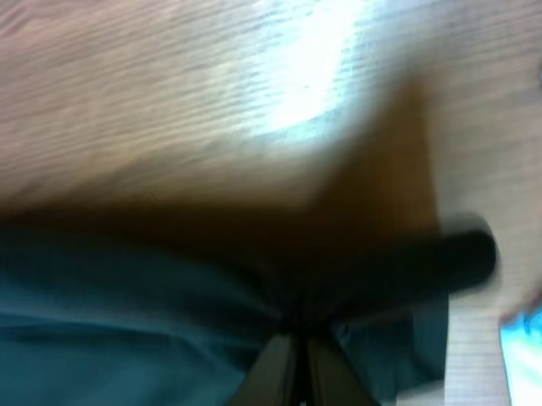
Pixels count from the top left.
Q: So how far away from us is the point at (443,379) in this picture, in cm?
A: 22.3 centimetres
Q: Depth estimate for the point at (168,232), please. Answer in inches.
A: 9.3 inches
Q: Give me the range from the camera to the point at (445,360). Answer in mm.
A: 218 millimetres
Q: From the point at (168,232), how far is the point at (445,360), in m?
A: 0.190 metres
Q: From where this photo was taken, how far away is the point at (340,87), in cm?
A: 17.6 centimetres
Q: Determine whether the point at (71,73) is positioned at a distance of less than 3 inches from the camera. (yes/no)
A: No
